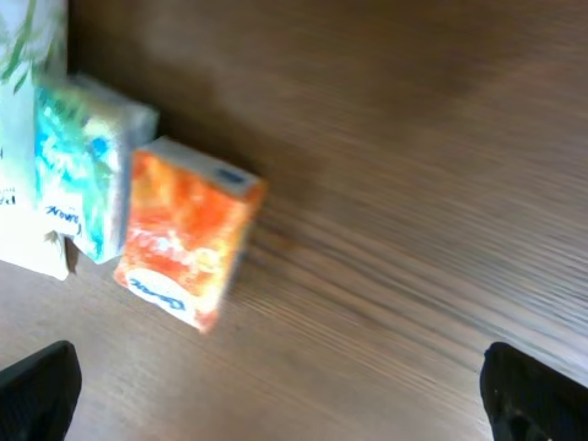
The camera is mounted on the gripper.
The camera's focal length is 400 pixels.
In the gripper's own coordinates, how far up or down is the orange tissue pack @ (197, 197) from its approach axis?
Up: 14 mm.
right shift needed to reach the orange tissue pack? Return a boolean.
False
Is the white pouch @ (4, 34) still farther away than 50 mm along the line the tool tip is pointing? Return a boolean.
True
Relative to the TCP, is the white pouch @ (4, 34) off to the right? Return a boolean.
False
What depth would a depth sensor at the camera report for the orange tissue pack?
Around 155 mm.
